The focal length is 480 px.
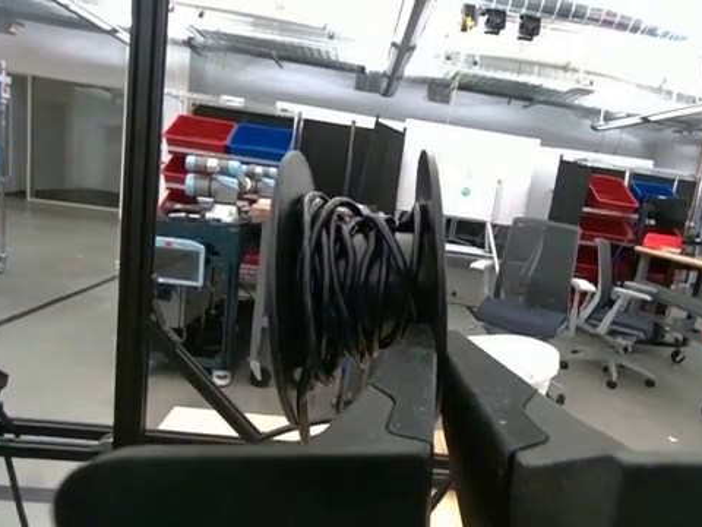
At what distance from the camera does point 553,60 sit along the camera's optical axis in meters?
4.719

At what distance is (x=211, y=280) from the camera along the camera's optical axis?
2.585 metres

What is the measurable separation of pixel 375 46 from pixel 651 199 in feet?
10.511

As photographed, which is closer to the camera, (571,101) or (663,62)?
(663,62)

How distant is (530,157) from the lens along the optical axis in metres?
4.803

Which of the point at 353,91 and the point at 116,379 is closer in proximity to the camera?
the point at 116,379

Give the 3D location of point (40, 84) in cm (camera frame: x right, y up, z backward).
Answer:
(-353.9, 205.3, -571.2)

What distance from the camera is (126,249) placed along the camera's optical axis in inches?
26.59

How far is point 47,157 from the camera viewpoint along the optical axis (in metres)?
5.873

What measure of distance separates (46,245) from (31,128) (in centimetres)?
176.0

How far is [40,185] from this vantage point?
5930mm

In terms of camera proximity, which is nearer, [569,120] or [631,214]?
[631,214]

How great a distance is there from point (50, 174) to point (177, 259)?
4.546 metres

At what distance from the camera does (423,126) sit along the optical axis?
4797mm

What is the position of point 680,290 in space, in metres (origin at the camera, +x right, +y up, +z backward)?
(2.526, -0.207, -3.387)

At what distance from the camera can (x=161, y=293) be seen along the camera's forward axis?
8.671 feet

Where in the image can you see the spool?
(347, 300)

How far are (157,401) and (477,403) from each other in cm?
254.7
